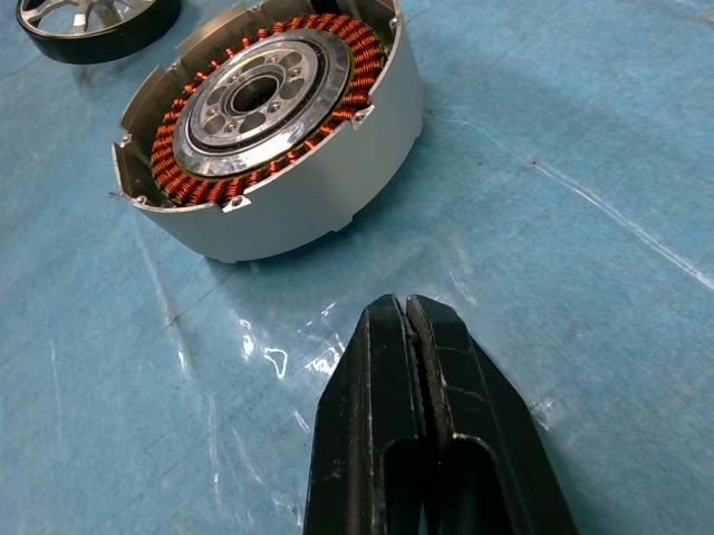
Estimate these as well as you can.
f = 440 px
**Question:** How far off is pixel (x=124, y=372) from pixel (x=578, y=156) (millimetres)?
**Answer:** ~144 mm

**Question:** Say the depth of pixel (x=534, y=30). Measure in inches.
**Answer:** ~5 in

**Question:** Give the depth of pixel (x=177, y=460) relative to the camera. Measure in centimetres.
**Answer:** ~11 cm

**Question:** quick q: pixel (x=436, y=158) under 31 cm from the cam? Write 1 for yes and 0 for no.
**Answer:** 1

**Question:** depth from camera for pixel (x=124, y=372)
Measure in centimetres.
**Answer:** ~14 cm

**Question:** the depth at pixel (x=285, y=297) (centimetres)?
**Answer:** ~13 cm

